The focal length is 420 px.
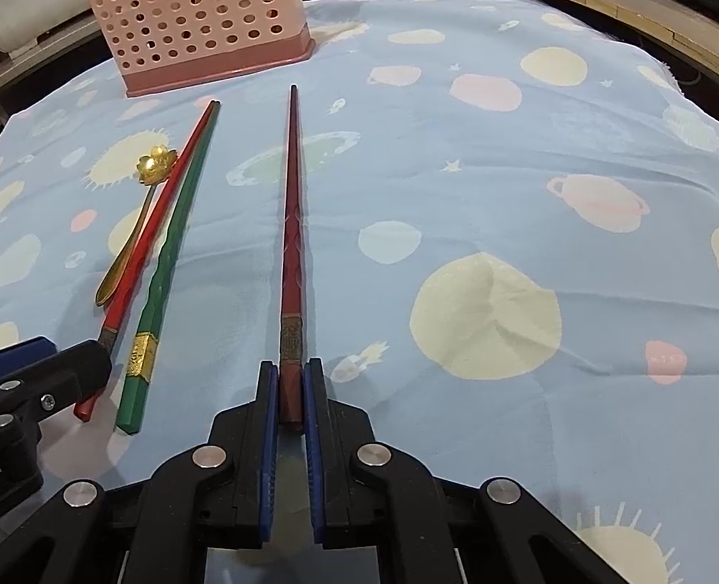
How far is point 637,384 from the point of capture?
117 millimetres

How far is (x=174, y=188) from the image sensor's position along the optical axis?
0.206m

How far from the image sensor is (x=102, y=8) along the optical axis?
251 mm

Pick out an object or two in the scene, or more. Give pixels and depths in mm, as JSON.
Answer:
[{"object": "dark red chopstick", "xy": [292, 224], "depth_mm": 174}]

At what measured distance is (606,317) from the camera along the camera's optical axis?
133 mm

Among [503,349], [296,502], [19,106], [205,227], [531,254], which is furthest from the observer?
[19,106]

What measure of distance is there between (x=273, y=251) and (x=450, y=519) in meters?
0.130

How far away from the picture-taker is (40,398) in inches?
3.76

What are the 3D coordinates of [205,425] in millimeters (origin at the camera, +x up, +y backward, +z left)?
(-44, -125, 49)

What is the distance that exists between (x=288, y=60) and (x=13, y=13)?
0.624m

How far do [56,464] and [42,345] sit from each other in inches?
2.02

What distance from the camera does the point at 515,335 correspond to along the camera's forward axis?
5.27 inches

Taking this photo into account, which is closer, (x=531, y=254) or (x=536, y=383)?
(x=536, y=383)

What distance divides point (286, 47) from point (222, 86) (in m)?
0.063

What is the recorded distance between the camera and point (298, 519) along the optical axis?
0.104 m

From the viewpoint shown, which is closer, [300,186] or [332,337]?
[332,337]

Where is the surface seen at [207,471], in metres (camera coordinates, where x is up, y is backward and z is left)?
(-0.034, -0.068, 0.027)

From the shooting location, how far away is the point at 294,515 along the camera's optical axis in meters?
0.105
